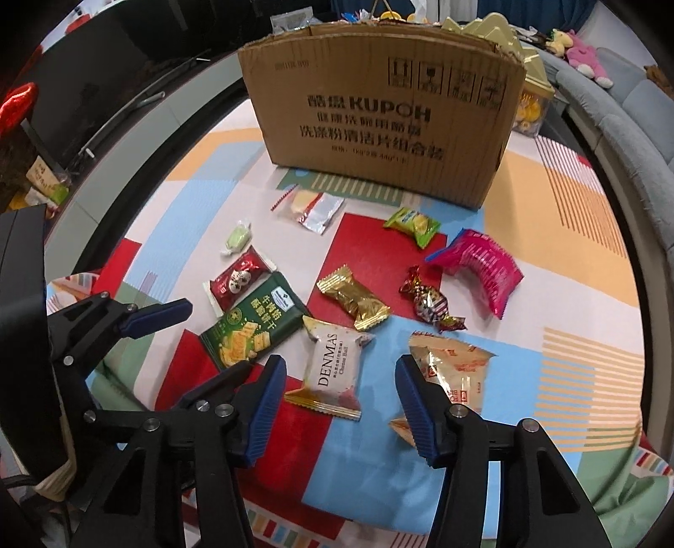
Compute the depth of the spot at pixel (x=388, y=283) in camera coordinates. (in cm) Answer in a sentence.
That's 20.1 cm.
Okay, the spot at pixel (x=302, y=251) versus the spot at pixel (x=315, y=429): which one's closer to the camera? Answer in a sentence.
It's the spot at pixel (x=315, y=429).
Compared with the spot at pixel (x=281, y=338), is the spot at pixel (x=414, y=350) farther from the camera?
no
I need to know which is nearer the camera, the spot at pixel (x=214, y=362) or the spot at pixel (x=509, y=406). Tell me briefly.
Closer: the spot at pixel (x=509, y=406)
